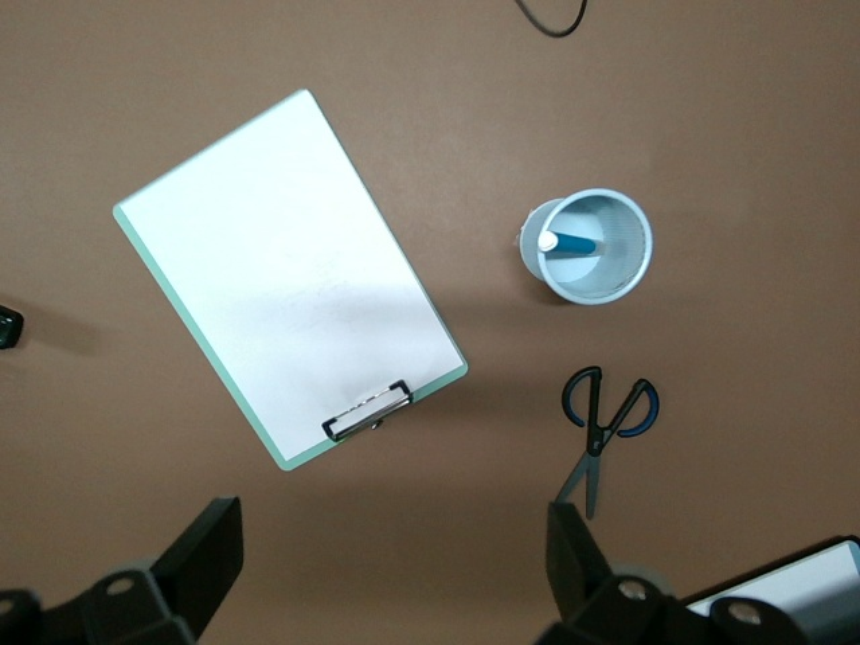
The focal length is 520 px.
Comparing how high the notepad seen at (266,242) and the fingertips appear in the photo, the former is higher.
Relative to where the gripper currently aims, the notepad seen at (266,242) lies 14.5 cm to the left and 9.9 cm up.
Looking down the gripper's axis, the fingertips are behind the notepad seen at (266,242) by 34.9 cm.
